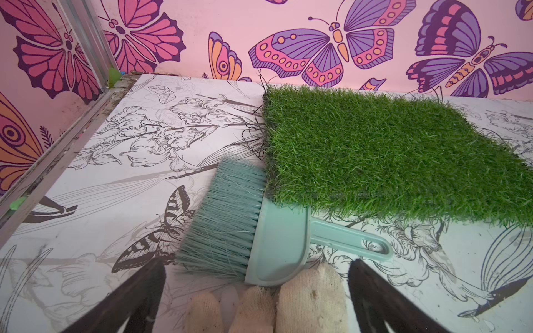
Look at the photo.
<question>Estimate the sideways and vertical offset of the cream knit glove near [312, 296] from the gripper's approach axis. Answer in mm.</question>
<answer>Right 41 millimetres and down 58 millimetres</answer>
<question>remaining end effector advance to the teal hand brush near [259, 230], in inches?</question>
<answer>Approx. 2.8 inches</answer>
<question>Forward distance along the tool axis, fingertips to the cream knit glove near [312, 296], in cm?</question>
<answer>Approx. 2.0 centimetres</answer>
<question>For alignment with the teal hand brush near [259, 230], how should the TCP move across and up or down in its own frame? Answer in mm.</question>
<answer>Right 2 millimetres and down 48 millimetres</answer>
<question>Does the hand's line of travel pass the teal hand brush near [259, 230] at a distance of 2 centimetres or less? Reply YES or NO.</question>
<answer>NO</answer>
